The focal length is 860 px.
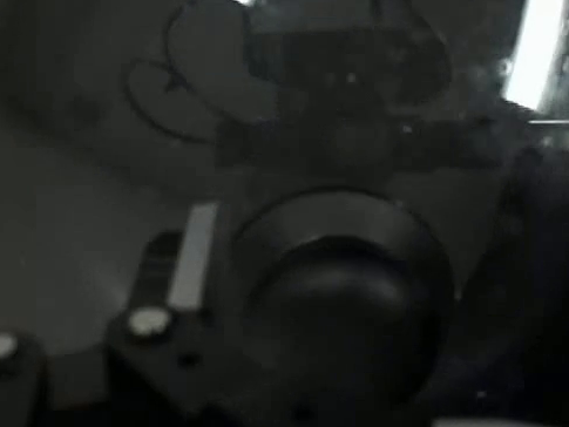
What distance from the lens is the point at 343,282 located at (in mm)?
189

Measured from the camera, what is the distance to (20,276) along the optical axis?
248 mm

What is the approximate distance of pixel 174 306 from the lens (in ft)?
0.40

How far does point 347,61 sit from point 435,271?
0.07 metres

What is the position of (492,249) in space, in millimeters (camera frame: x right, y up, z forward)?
(57, -10, 235)

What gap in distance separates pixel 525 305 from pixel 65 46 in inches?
5.68

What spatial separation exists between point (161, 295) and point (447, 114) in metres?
0.13

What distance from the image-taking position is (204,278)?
0.13 metres

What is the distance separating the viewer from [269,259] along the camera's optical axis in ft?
0.64

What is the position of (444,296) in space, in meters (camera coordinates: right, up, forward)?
(0.037, -0.019, 0.203)

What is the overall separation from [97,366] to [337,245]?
8.5cm

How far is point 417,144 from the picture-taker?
0.23 meters

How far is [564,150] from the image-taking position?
230 millimetres

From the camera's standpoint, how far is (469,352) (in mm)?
239

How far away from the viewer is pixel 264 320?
0.619 feet

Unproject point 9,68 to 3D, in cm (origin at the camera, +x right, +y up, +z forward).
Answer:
(-7.5, 4.0, 23.4)
